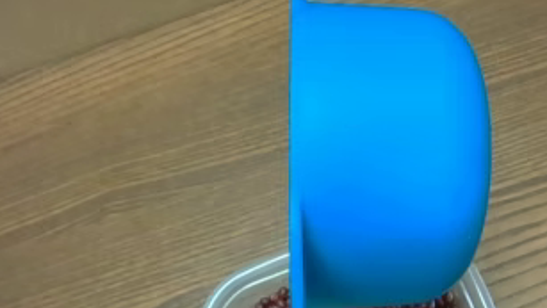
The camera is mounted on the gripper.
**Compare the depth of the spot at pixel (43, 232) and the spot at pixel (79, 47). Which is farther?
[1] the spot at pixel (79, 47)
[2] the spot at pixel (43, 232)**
1

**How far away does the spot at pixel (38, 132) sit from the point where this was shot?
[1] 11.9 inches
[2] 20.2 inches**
2

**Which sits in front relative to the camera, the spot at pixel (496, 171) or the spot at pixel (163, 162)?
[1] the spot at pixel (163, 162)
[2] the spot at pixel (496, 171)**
2

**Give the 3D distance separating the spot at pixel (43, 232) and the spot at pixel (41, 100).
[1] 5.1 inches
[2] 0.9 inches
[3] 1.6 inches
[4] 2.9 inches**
1

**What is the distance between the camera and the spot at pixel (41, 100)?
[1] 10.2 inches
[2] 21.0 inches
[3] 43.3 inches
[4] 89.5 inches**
2

